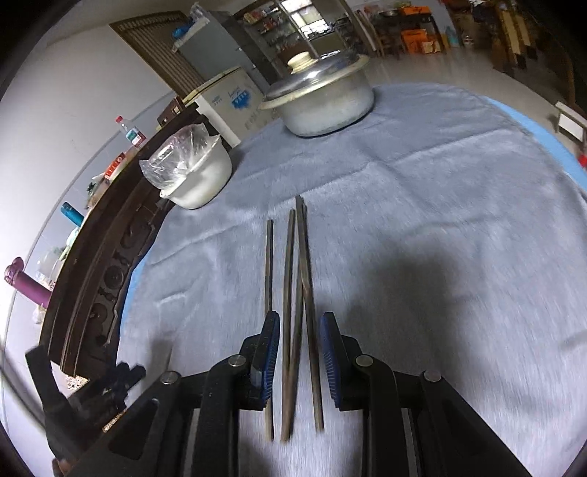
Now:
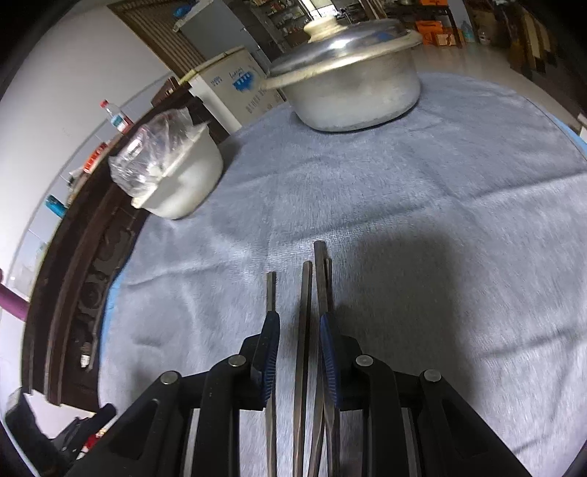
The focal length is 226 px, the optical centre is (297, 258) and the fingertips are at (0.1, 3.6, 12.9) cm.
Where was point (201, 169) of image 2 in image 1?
[217, 168]
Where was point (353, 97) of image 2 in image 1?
[321, 111]
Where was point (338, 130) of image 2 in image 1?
[314, 134]
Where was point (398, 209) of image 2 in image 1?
[347, 173]
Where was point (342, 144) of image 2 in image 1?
[317, 143]
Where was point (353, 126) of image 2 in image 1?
[323, 130]
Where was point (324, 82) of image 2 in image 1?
[301, 103]
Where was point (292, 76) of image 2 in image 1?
[280, 100]
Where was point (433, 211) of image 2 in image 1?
[368, 170]
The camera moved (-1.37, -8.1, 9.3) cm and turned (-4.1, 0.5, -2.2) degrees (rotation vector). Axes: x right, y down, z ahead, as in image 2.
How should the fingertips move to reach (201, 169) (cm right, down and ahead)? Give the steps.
Same point in image 1: (217, 168)
Lens distortion: too large to triangulate
Estimated depth ≈ 28.7 cm
Right of the camera ≈ -13.9 cm
Down from the camera ≈ -12.9 cm
From the fingertips = (right, down, depth) − fingertips = (-13.9, -12.9, 28.7) − (0.1, 3.6, 12.9) = (-14.0, -16.5, 15.8) cm
Between the fingers? no
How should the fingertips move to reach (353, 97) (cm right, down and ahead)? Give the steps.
Same point in image 1: (321, 111)
Lens distortion: too large to triangulate
Estimated depth ≈ 18.0 cm
Right of the camera ≈ 5.6 cm
Down from the camera ≈ -16.2 cm
From the fingertips = (right, down, depth) − fingertips = (5.6, -16.2, 18.0) − (0.1, 3.6, 12.9) = (5.5, -19.8, 5.1) cm
Between the fingers? no
